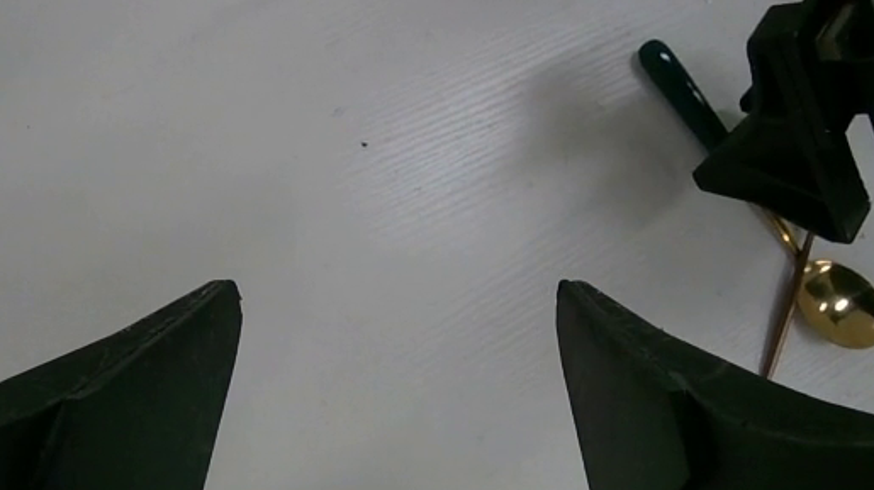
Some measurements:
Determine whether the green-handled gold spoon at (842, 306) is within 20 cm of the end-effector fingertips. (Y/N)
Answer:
N.
